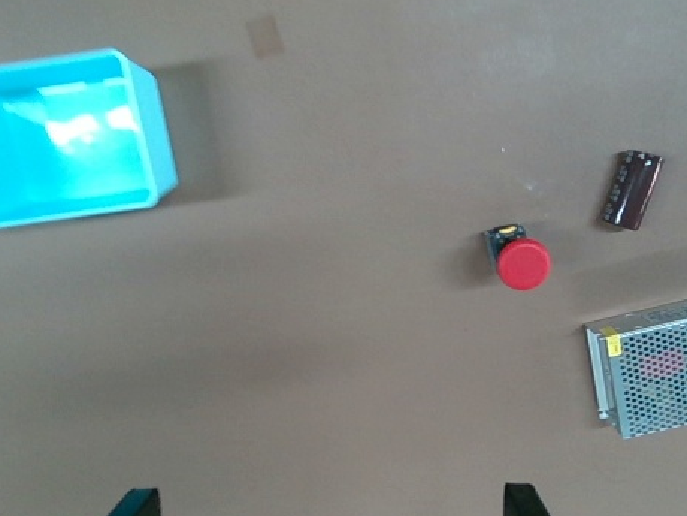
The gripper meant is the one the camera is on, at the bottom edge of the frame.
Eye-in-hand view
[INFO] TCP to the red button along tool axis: 27cm
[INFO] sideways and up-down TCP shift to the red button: 12cm right / 6cm up
